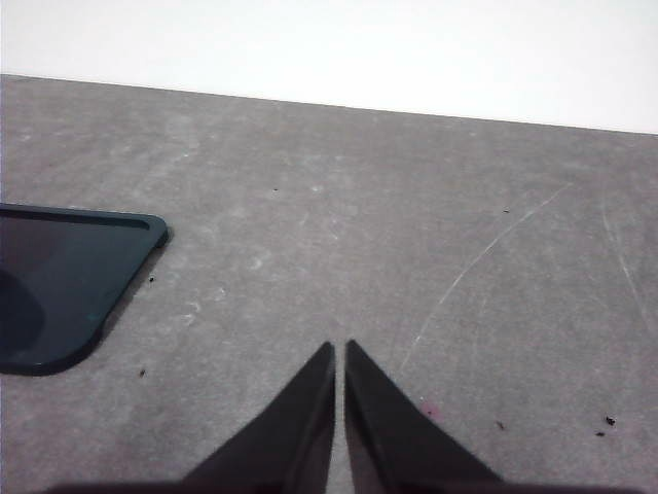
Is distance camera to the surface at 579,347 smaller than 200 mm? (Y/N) N
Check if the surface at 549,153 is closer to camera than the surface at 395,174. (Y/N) N
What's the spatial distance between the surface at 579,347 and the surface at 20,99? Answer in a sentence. Measured in 3D, the distance from the surface at 579,347 to the surface at 20,99 is 700 mm.
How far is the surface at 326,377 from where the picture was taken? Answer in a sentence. As far as I can tell, the surface at 326,377 is 101 mm from the camera.
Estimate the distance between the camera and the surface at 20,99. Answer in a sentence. The estimated depth of the surface at 20,99 from the camera is 610 mm.
